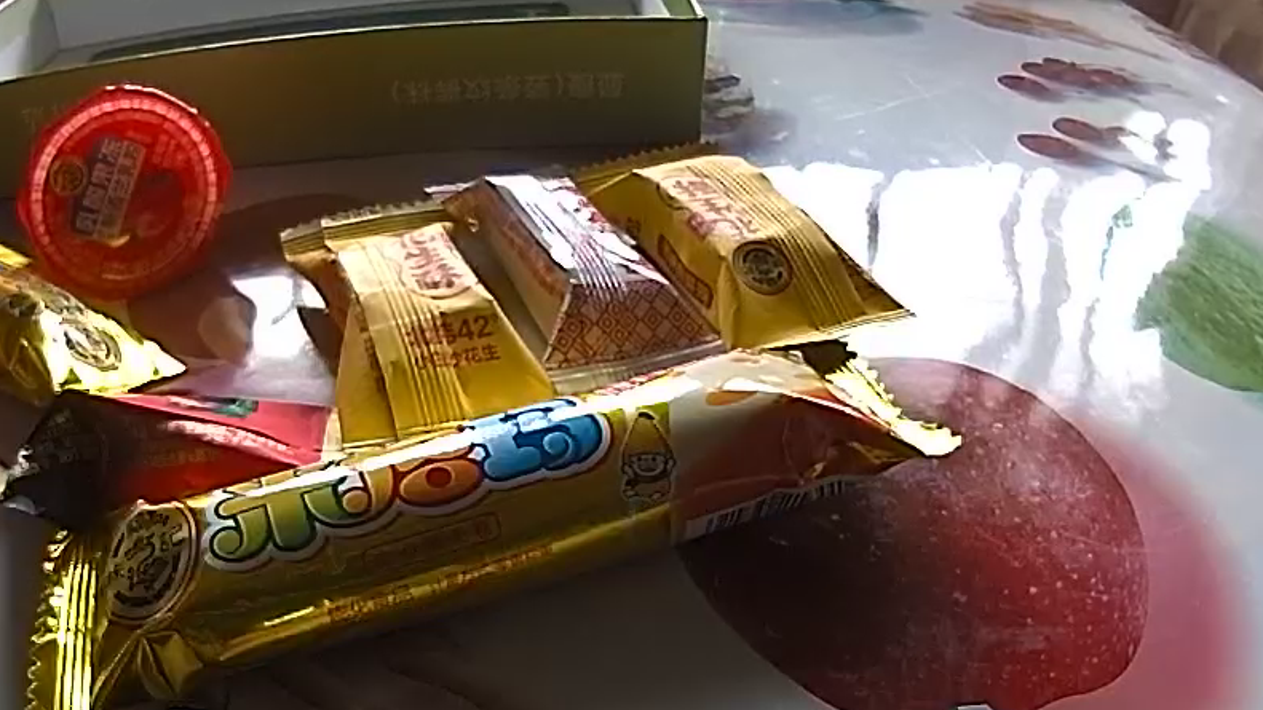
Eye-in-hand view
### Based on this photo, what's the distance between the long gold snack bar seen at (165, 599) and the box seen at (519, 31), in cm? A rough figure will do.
17

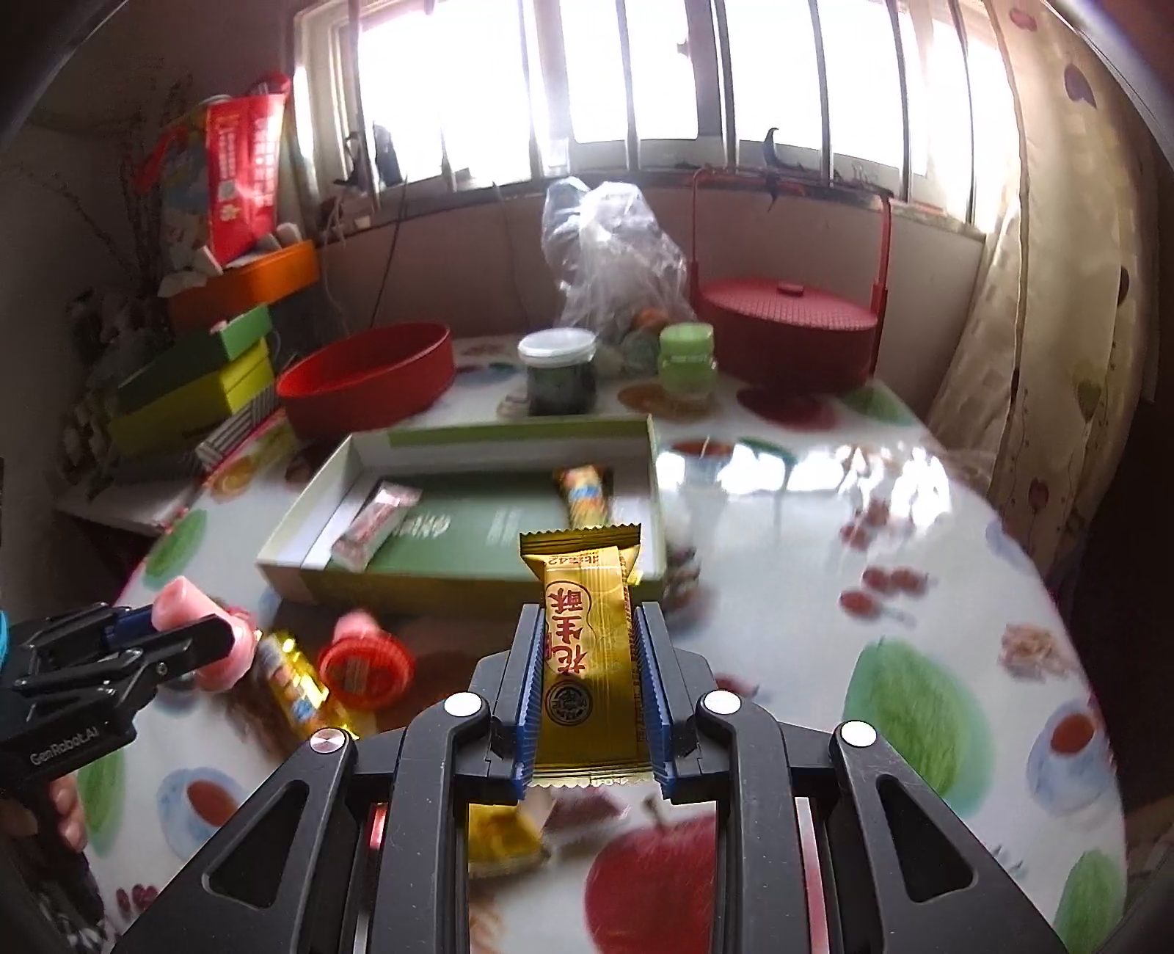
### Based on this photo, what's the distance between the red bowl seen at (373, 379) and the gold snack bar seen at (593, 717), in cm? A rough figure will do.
39

